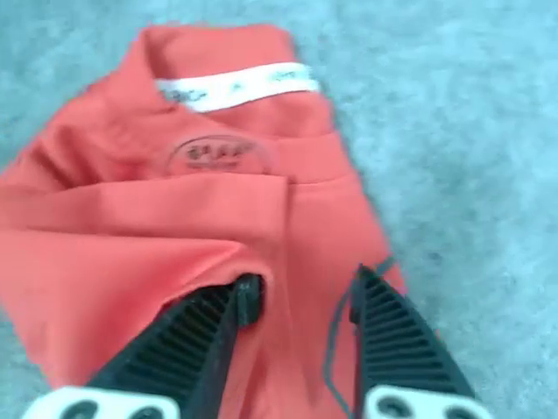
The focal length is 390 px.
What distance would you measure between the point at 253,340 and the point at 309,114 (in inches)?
3.19

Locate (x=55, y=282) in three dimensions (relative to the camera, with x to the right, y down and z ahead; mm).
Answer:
(-64, 21, 114)

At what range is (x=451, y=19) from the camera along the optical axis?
0.156 meters

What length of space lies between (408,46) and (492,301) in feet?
0.385

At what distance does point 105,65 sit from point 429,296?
0.517ft

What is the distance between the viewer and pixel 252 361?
0.141 m

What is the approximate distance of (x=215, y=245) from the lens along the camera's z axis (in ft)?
0.409

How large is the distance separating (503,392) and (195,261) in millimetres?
162

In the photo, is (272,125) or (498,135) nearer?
(272,125)

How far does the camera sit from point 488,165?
0.168 meters

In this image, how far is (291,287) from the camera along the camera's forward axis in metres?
0.140

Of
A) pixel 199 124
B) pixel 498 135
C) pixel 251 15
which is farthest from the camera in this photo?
pixel 498 135

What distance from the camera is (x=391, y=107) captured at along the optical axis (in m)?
0.157

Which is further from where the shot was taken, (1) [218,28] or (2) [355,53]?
(2) [355,53]

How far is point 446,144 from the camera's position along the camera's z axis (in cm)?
16.3

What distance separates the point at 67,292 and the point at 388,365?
9.0 cm

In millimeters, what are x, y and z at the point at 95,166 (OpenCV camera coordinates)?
(-56, -13, 123)

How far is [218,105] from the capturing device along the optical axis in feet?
0.424

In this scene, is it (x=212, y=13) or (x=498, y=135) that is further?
(x=498, y=135)

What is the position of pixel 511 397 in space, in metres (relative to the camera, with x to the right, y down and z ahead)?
(0.111, 0.090, 0.187)

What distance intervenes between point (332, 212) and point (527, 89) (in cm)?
10.4

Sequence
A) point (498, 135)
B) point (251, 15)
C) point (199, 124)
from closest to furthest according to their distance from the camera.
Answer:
point (199, 124) → point (251, 15) → point (498, 135)

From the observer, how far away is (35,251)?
11.3 centimetres
